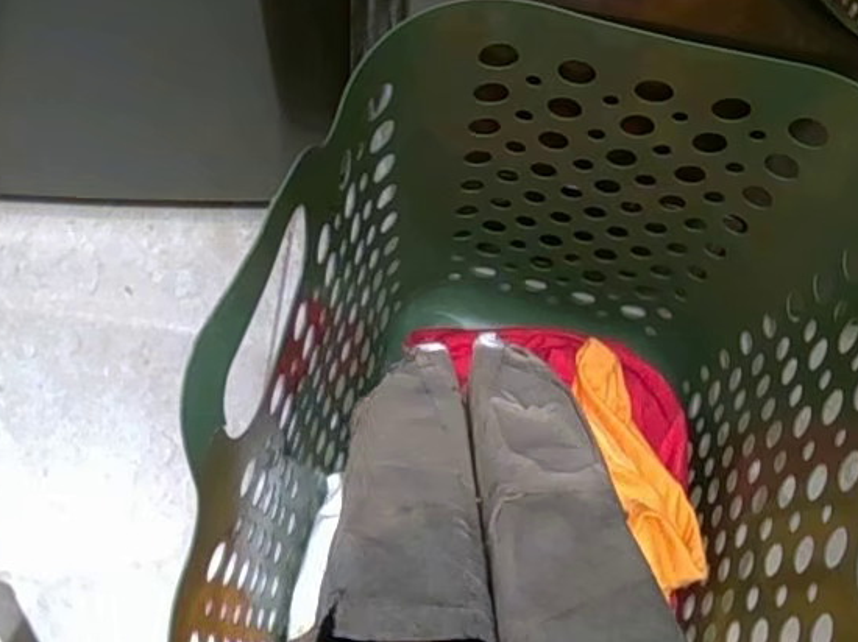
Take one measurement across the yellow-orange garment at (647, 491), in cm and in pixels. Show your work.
Real span ≈ 14.9 cm
Endpoints: (578, 353), (694, 583)
Apparent span = √((694 - 578)² + (583 - 353)²) = 258 px
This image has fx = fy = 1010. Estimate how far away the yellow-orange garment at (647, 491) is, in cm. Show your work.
Depth = focal length × real span / apparent span = 1010 × 14.9 / 258 = 58.3 cm
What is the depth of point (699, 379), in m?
0.703
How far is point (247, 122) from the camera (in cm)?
66.3
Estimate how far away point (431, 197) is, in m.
0.605
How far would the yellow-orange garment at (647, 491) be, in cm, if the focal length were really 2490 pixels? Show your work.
Depth = focal length × real span / apparent span = 2490 × 14.9 / 258 = 143.8 cm
